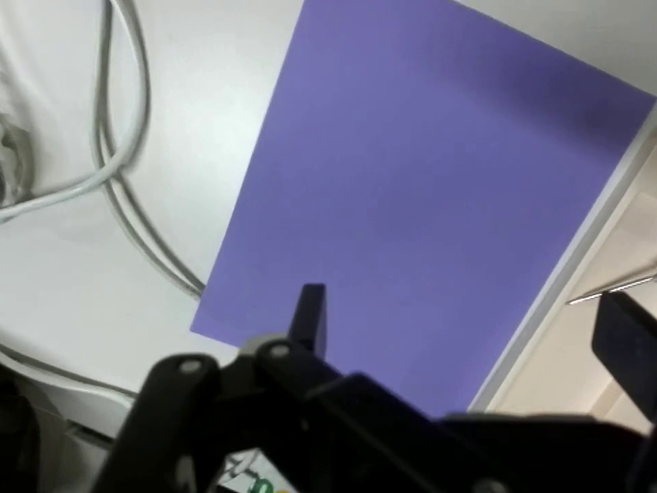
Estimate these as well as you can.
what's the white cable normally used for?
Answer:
carrying power or data
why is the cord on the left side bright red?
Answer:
it isn't red, it's white
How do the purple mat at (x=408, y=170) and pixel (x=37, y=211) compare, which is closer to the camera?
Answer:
purple mat at (x=408, y=170)
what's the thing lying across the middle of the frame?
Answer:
It's a flat purple sheet, like a piece of paper or a mat.
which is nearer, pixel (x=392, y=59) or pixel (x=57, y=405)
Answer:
pixel (x=392, y=59)
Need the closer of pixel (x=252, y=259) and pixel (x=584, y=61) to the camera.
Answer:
pixel (x=584, y=61)
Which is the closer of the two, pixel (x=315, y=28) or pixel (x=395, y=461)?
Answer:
pixel (x=395, y=461)
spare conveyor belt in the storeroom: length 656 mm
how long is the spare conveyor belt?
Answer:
The spare conveyor belt is 656 mm long.
